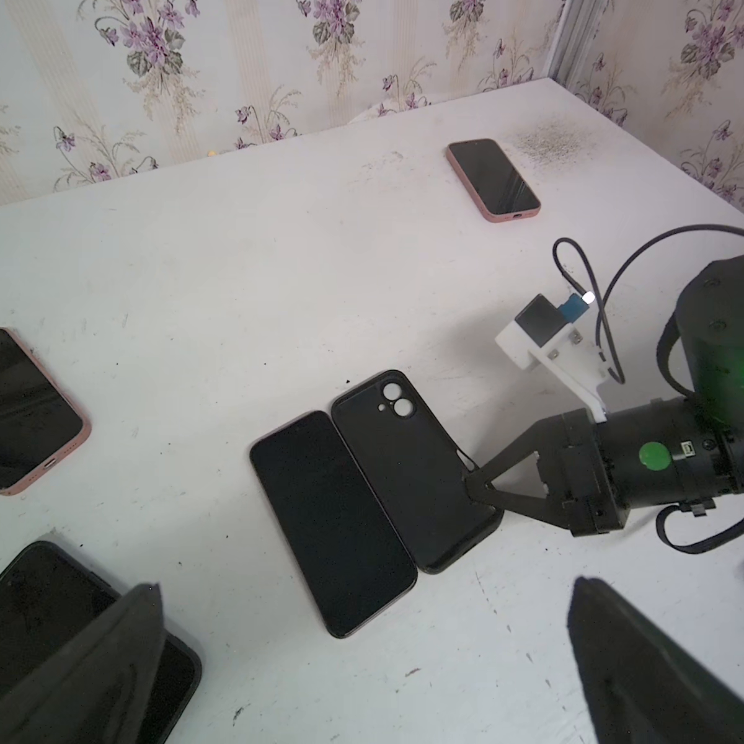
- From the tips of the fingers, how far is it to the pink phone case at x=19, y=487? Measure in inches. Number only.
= 13.6
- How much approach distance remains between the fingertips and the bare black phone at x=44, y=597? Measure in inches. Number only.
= 4.6
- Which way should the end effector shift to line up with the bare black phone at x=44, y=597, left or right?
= left
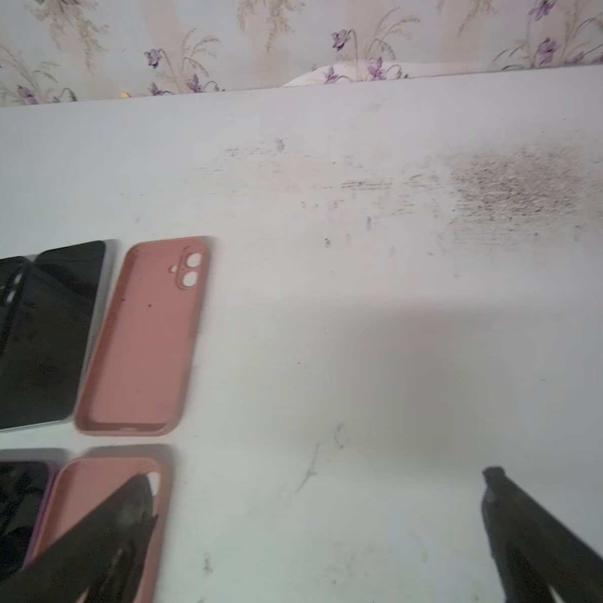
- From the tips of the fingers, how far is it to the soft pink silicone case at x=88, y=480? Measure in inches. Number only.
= 7.8
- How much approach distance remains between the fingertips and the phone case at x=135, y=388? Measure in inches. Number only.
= 5.1
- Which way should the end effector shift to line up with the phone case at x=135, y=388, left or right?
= left
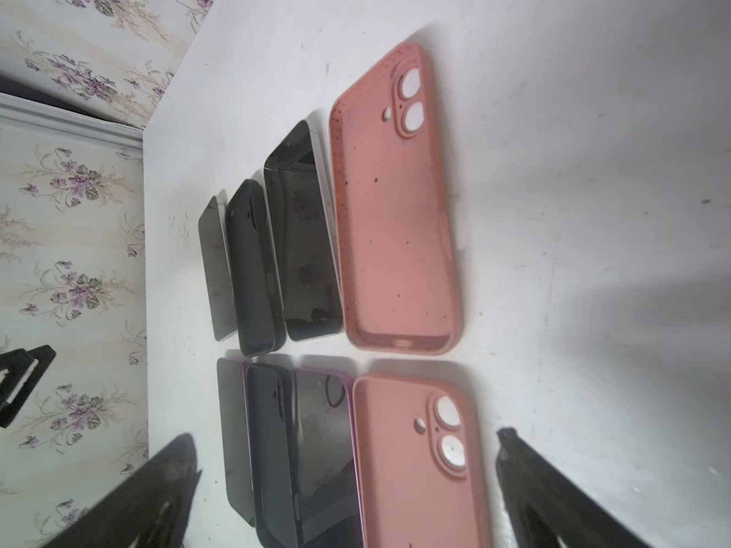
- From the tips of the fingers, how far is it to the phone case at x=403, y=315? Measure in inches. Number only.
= 3.6
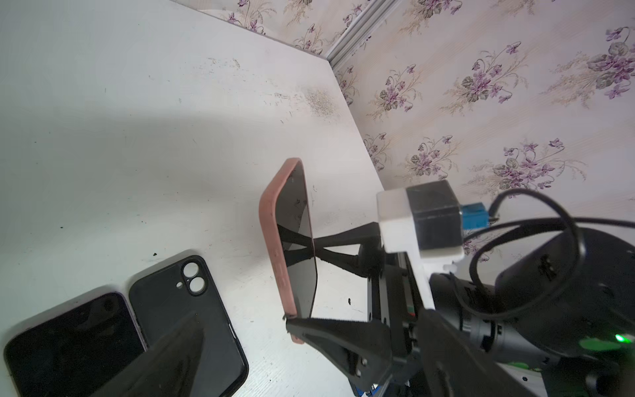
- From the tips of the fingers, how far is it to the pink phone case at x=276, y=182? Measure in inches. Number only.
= 3.4
